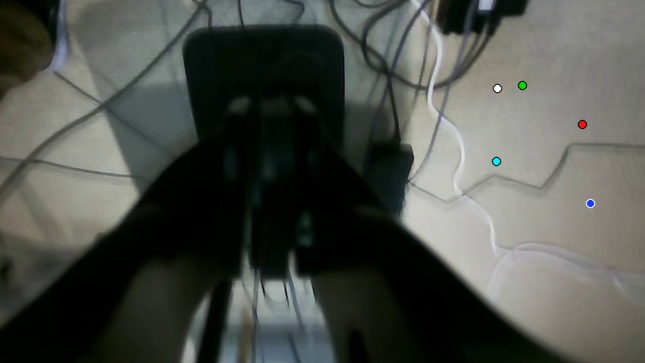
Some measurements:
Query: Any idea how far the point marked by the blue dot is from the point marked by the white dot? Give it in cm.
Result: approx. 12.2 centimetres
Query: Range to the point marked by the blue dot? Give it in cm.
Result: approx. 32.4 centimetres
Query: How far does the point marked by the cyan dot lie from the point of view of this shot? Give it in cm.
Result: approx. 30.9 centimetres
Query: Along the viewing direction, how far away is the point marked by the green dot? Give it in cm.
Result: approx. 27.0 centimetres
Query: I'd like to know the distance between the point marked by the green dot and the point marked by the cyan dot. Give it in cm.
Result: approx. 6.0 centimetres
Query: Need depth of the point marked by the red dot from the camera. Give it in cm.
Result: approx. 28.4 centimetres
